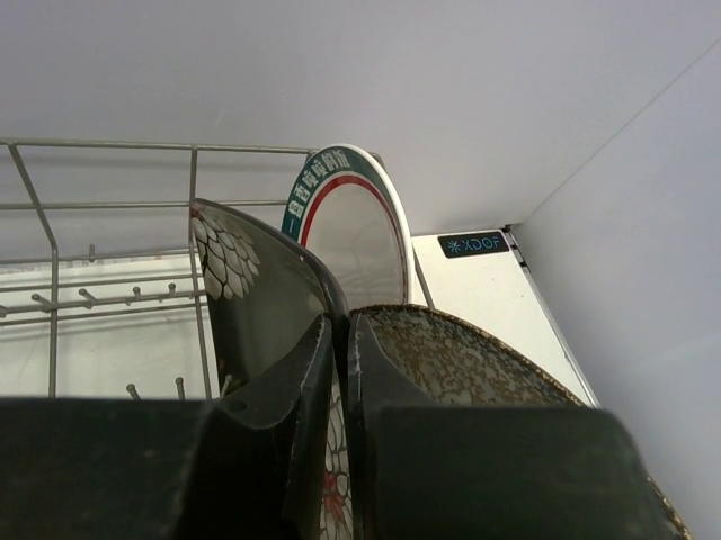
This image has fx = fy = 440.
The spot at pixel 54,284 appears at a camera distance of three hundred seventy-seven millimetres.
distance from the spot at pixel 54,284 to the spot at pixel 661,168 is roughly six hundred ten millimetres
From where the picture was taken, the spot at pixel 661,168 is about four hundred seventy-one millimetres away.
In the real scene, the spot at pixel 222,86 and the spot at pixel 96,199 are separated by one hundred forty-eight millimetres, point to point.
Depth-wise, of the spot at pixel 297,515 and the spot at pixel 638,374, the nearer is the spot at pixel 297,515.
